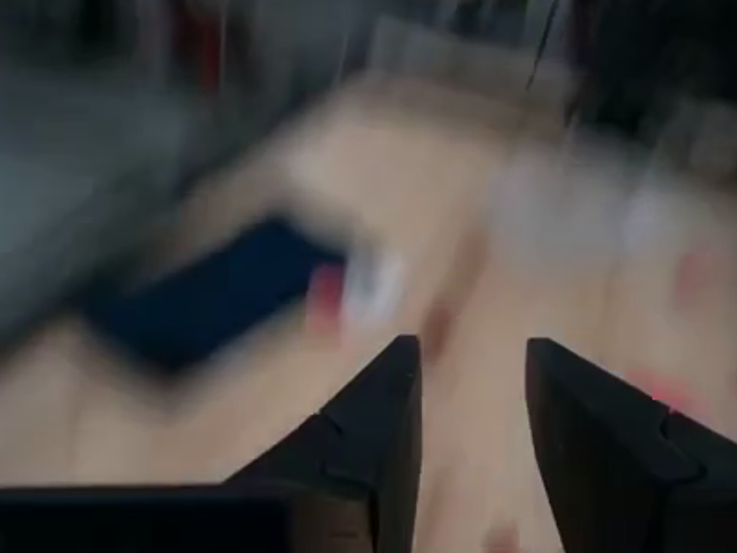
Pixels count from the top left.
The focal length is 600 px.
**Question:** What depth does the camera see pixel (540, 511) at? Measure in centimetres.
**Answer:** 36.4 centimetres.

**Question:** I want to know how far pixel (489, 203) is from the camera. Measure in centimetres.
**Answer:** 61.3 centimetres.

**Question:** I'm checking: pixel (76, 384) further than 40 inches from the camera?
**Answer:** No.

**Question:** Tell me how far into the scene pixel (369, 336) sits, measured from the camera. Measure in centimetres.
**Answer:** 46.7 centimetres.

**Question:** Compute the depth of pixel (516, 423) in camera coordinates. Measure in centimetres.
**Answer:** 41.2 centimetres.

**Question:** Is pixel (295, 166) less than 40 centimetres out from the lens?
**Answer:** No.

